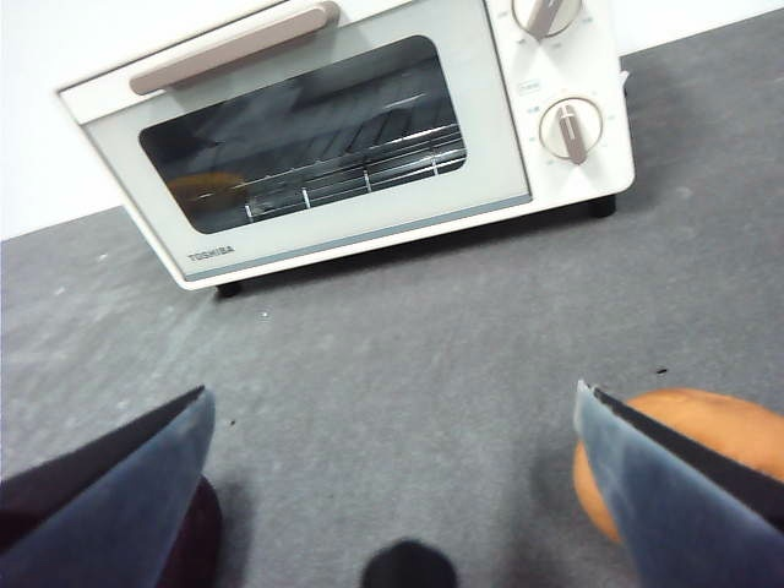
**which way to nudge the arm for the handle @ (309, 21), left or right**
left

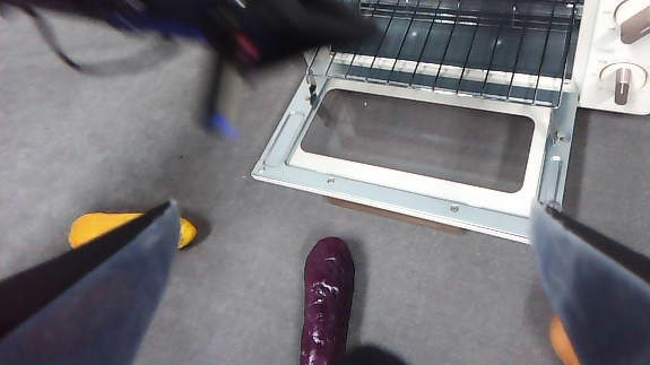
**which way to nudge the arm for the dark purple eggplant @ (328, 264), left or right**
left

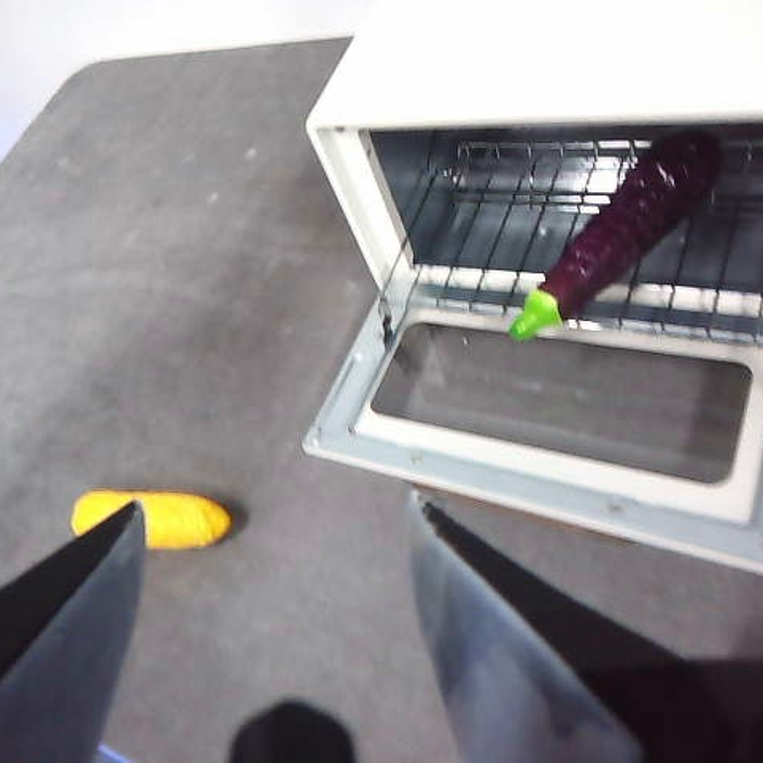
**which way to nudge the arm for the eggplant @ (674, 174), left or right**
right

